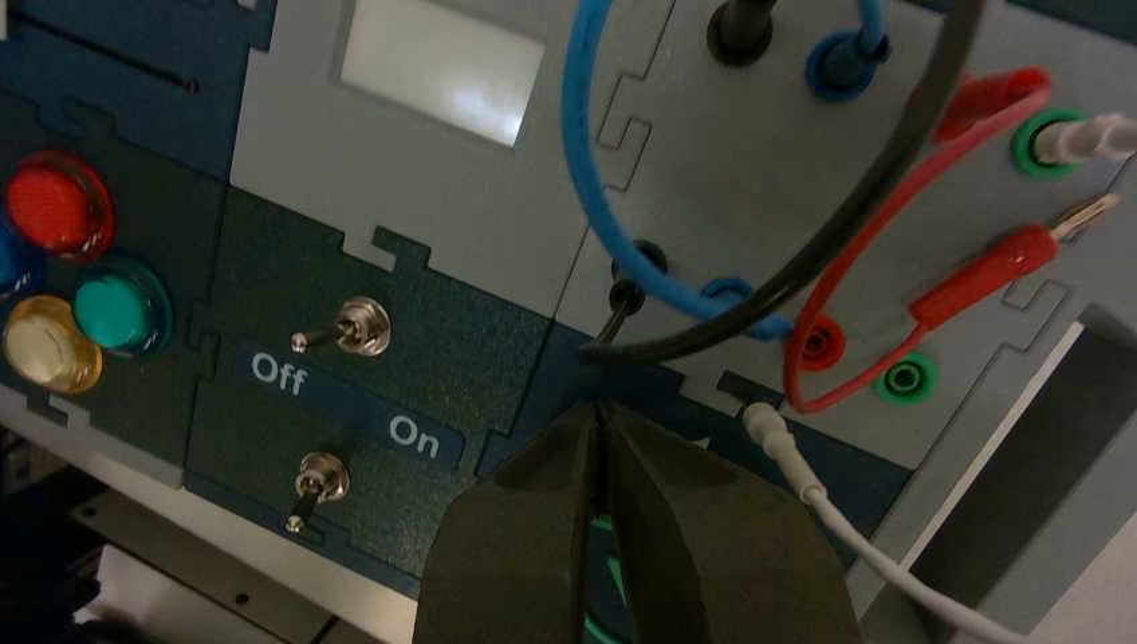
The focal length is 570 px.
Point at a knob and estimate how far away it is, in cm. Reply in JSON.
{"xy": [61, 208], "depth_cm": 16.2}
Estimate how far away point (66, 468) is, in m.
0.473
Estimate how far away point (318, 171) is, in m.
0.153
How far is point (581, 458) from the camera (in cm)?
10.2
